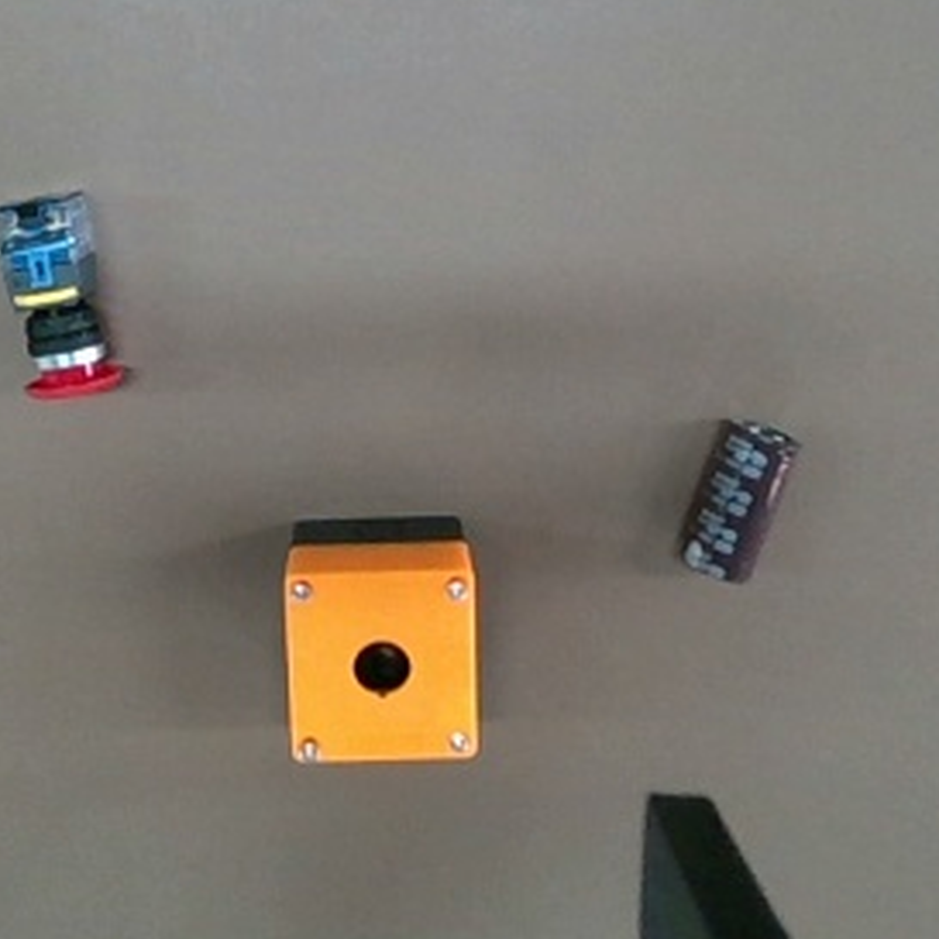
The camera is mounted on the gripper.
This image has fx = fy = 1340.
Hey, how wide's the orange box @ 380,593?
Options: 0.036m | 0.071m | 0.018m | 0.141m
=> 0.071m
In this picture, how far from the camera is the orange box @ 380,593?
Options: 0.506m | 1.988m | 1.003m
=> 0.506m
